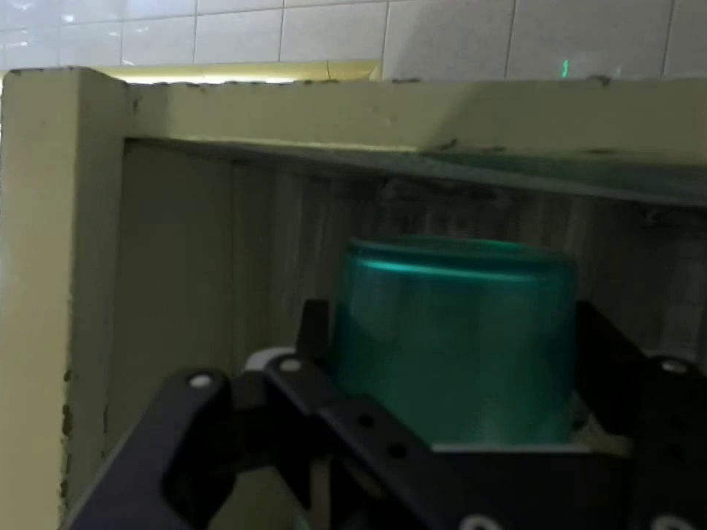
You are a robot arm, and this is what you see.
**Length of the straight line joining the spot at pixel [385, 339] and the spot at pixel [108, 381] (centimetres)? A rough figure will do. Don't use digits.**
thirteen centimetres

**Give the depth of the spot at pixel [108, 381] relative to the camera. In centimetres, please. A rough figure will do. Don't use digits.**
twenty-two centimetres

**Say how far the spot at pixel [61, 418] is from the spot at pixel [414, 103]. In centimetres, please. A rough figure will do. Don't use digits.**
seventeen centimetres

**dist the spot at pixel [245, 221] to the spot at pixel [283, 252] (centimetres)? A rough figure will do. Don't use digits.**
three centimetres

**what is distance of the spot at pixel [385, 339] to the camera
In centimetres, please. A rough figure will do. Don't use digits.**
fifteen centimetres

